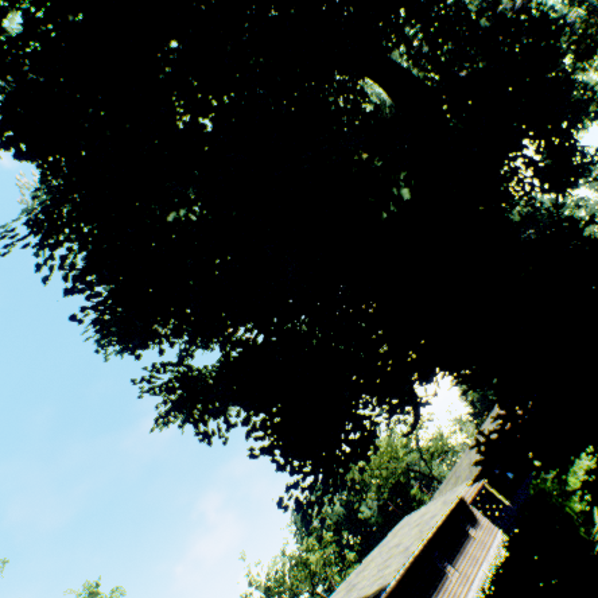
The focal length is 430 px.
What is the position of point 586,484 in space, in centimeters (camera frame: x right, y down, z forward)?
(778, 497, 1121)

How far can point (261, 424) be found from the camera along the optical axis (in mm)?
14869

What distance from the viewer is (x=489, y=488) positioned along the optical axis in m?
35.1

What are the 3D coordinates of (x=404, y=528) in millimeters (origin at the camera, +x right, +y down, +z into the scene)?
(7701, 16407, 30945)

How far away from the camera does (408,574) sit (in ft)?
77.5

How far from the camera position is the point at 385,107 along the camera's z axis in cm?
1766

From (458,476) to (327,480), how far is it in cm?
3059

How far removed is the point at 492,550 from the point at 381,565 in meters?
8.69

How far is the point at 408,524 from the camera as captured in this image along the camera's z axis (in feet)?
103

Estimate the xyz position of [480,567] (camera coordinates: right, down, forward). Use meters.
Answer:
(11.26, 16.52, 26.31)

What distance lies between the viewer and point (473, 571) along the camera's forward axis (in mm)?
25776

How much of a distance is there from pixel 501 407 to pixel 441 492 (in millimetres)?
40518

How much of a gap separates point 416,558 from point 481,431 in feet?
49.1

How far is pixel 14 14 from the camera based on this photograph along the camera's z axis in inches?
509

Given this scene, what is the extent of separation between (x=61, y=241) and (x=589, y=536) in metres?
22.5

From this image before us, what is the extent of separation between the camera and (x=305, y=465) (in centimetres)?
1911

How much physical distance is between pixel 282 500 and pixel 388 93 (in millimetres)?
17572

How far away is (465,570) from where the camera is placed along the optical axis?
2559cm
